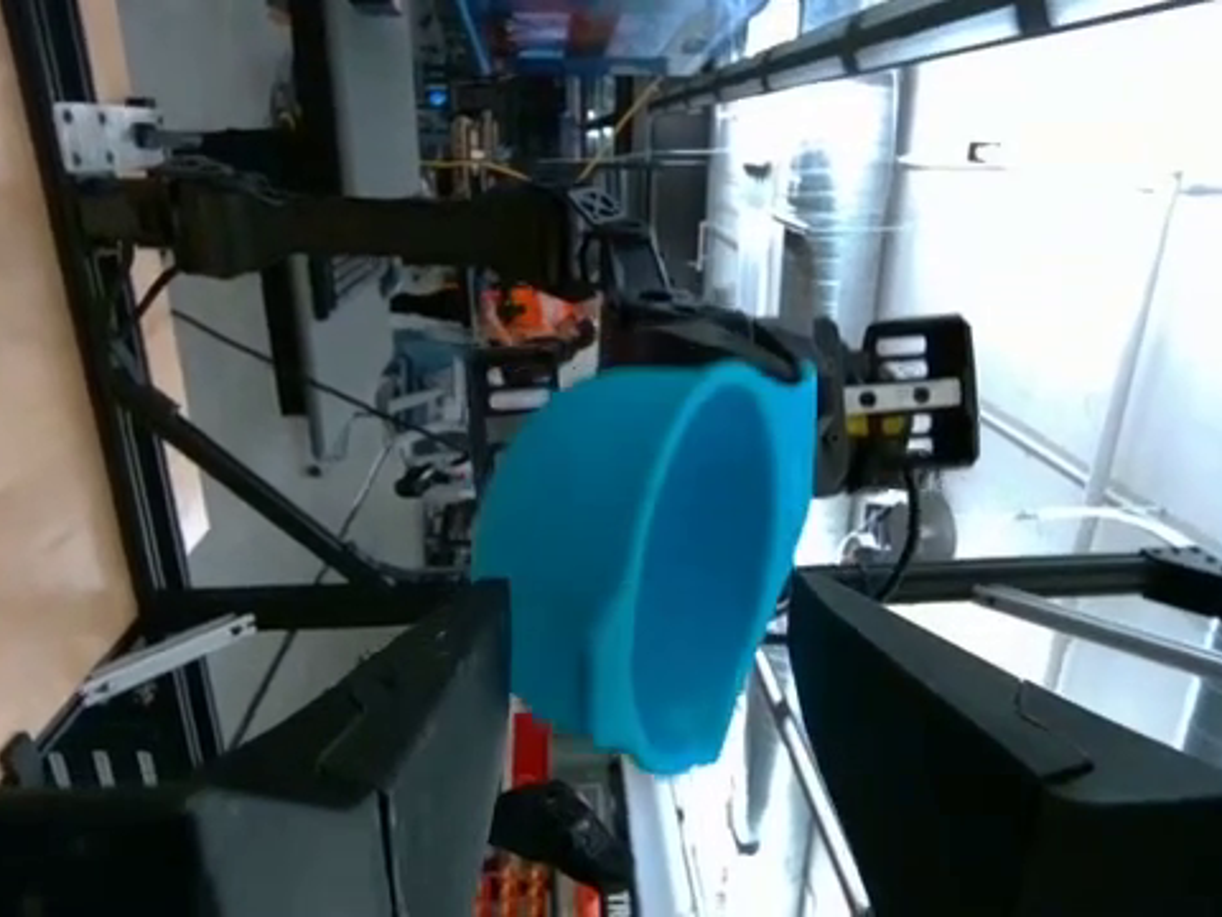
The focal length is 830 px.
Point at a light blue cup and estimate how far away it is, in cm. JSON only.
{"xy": [693, 510], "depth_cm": 16.4}
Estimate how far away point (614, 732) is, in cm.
12.3
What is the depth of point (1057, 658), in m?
2.788
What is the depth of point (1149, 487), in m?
2.438
